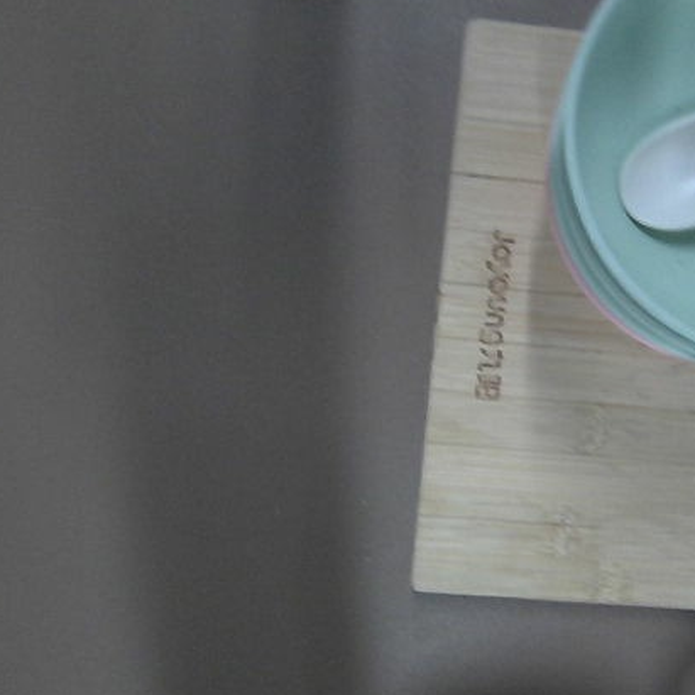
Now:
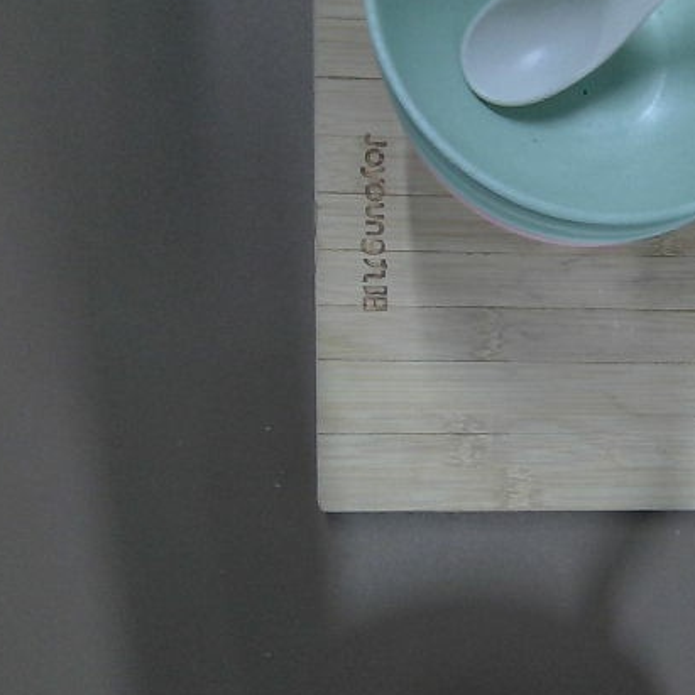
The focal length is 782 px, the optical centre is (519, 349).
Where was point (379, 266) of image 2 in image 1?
[495, 356]
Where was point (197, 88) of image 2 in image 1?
[330, 170]
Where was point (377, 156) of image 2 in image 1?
[504, 252]
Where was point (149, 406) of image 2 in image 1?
[253, 473]
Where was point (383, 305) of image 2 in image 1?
[494, 394]
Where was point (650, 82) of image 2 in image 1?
out of view
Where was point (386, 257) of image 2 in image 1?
[502, 349]
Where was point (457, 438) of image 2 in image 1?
[555, 529]
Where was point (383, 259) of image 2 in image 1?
[499, 350]
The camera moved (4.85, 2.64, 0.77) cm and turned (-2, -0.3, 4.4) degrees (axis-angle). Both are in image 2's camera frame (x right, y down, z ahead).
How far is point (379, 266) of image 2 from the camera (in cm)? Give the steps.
Same point in image 1: (495, 356)
Lens distortion: small
Corrected for the turn = (495, 356) rotated by (2, 0.3, -4.4) degrees = (499, 330)
Disparity in x = 499 − 379 = 120 px
Pixels from centre = 499 − 519 = -20 px
Depth = (focal length × move right − pixels from centre × move ahead) ÷ disparity = (782 × 4.85 − (-20) × 0.77) ÷ 120 = (3792.7 − (-15.4)) ÷ 120 = 3808.1 ÷ 120 = 31.7 cm
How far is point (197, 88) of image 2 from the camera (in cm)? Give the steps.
Same point in image 1: (330, 170)
Lens distortion: small
Corrected for the turn = (330, 170) rotated by (2, 0.3, -4.4) degrees = (318, 156)
Disparity in x = 318 − 197 = 121 px
Pixels from centre = 318 − 519 = -201 px
Depth = (focal length × move right − pixels from centre × move ahead) ÷ disparity = (782 × 4.85 − (-201) × 0.77) ÷ 121 = (3792.7 − (-154.77)) ÷ 121 = 3947.47 ÷ 121 = 32.6 cm
